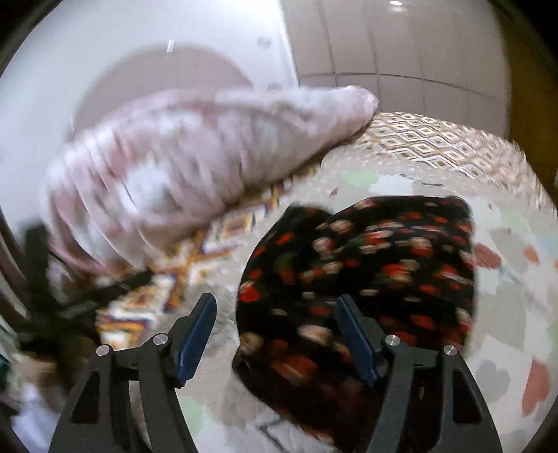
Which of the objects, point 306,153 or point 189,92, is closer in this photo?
point 189,92

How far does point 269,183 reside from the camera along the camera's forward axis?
0.51 metres

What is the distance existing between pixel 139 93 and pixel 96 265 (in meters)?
1.01

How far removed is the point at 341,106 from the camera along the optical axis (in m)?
0.58

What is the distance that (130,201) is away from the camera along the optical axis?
0.35m

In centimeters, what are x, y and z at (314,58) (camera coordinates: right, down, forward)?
(35.1, -165.8, 140.4)

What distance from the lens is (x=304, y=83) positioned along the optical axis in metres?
1.64

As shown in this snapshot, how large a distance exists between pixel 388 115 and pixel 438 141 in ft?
1.58

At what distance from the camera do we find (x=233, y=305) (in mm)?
264

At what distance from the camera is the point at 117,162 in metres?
0.33

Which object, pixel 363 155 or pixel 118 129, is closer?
pixel 118 129

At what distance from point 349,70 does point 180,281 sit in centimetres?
203.7

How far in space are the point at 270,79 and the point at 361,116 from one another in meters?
1.16

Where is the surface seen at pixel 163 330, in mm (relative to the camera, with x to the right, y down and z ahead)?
(-154, 124, 245)

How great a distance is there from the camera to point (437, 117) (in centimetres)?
120.0

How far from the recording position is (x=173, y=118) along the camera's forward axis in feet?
1.18

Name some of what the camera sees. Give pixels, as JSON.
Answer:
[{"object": "pale patterned bedspread", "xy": [506, 314]}]

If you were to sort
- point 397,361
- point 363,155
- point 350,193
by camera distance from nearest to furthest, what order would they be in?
1. point 397,361
2. point 350,193
3. point 363,155
